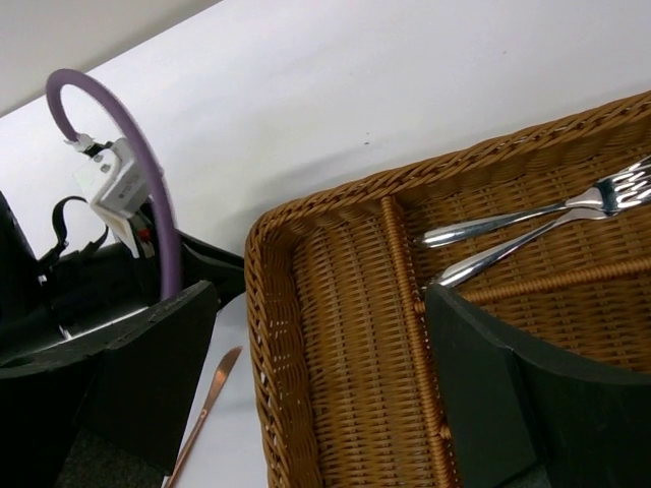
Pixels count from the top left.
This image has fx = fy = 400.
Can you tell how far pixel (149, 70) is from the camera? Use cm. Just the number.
51.1
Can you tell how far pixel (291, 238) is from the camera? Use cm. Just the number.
36.0
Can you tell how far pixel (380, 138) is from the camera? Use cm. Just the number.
37.8
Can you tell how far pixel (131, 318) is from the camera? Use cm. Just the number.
10.6
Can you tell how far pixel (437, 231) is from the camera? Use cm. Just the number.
33.6
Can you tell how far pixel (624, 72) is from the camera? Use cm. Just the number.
31.4
